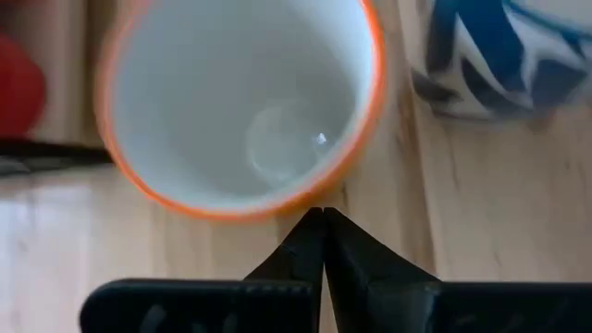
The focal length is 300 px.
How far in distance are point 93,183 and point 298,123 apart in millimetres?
151

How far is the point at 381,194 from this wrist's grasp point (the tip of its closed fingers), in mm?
76

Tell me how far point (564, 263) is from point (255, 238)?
167 mm

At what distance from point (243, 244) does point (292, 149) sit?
0.216 ft

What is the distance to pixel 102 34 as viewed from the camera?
224mm

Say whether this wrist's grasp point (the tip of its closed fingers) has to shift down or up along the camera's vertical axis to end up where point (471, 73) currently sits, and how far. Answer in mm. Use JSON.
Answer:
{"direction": "up", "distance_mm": 53}

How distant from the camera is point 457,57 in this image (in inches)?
4.05

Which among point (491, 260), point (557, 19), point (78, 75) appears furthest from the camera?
point (78, 75)

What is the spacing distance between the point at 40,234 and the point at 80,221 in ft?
0.111

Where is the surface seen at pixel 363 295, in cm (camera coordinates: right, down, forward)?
(1.3, 2.6, 6.1)

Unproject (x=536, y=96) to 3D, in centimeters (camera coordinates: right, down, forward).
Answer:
(8.0, -2.4, 9.9)

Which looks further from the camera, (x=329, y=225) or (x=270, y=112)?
(x=270, y=112)

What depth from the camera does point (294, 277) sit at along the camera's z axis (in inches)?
2.32

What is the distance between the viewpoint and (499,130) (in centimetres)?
16.8

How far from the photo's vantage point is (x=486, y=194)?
165 mm

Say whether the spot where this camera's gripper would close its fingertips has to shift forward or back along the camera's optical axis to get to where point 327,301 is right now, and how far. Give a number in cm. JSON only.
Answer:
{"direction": "forward", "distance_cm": 6.3}

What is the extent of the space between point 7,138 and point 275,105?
0.428 feet

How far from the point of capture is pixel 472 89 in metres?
0.111

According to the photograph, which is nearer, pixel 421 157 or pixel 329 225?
pixel 329 225

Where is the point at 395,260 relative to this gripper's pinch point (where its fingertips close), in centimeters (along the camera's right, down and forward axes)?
(1.2, 0.1, -4.3)

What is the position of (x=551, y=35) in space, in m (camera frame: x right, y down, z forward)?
(0.063, -0.033, 0.074)

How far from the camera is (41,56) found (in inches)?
6.89

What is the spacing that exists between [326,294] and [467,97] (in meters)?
0.125

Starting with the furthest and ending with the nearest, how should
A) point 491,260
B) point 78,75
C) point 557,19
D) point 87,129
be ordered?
1. point 87,129
2. point 78,75
3. point 491,260
4. point 557,19

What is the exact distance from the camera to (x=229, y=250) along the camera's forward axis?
0.609 feet

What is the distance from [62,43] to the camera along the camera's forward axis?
0.175 meters

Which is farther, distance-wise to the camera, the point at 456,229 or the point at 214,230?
the point at 214,230
